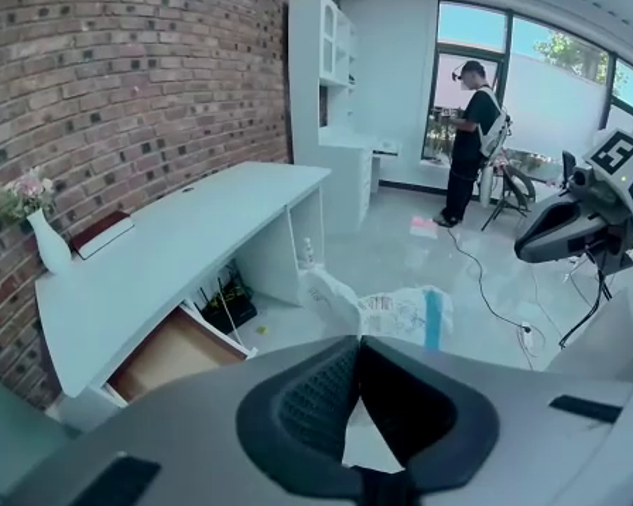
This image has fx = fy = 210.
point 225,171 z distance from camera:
1253 mm
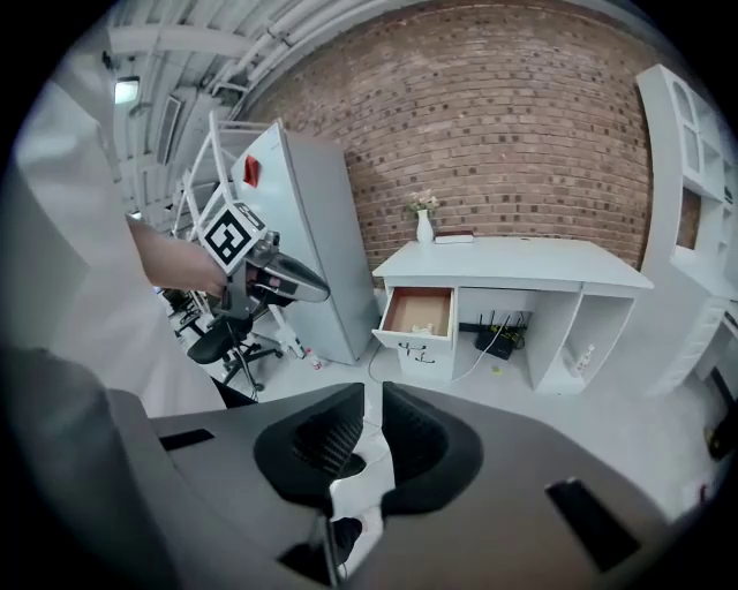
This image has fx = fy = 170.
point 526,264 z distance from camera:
585 mm
